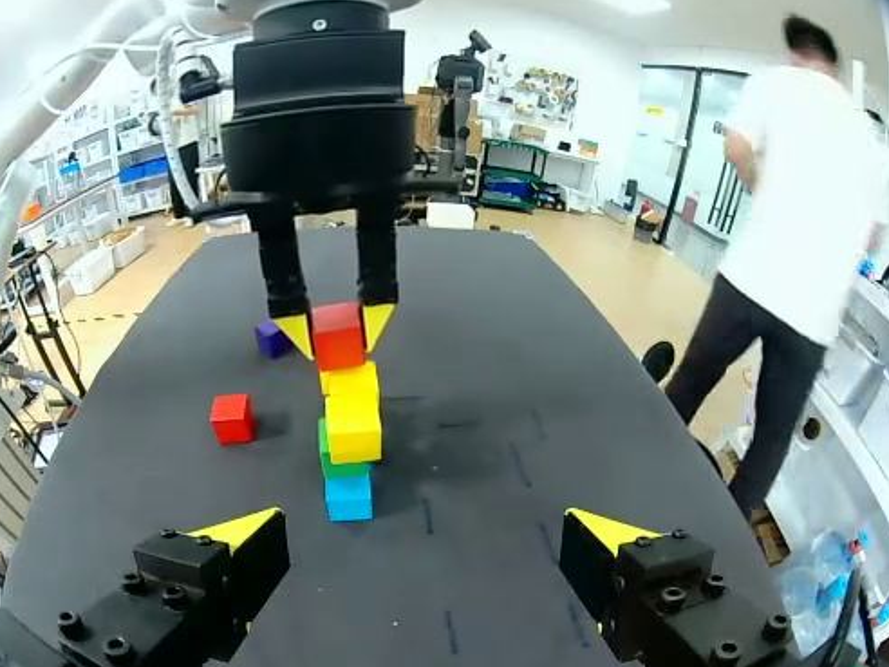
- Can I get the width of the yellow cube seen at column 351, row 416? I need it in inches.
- Maybe 1.2 inches.
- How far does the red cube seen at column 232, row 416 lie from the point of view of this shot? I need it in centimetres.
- 27.5 centimetres from the camera.
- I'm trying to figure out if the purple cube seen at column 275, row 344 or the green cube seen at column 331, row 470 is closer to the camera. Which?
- The green cube, it seems.
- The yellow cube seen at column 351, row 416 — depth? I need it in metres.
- I'd estimate 0.213 metres.
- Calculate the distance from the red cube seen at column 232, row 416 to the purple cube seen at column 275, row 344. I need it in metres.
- Estimated: 0.120 metres.
